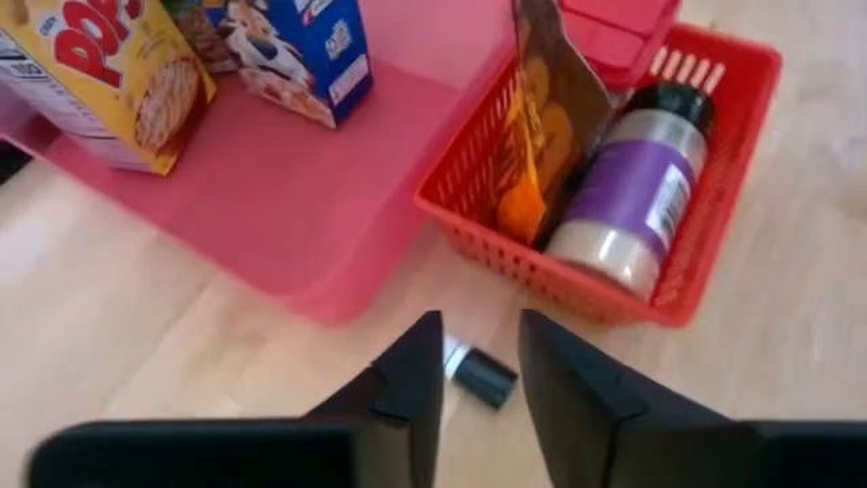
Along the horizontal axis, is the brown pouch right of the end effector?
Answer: Yes.
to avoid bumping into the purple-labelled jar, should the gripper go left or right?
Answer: Left.
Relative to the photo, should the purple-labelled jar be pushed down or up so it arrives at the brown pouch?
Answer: Up.
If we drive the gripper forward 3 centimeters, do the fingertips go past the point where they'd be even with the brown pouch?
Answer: No.
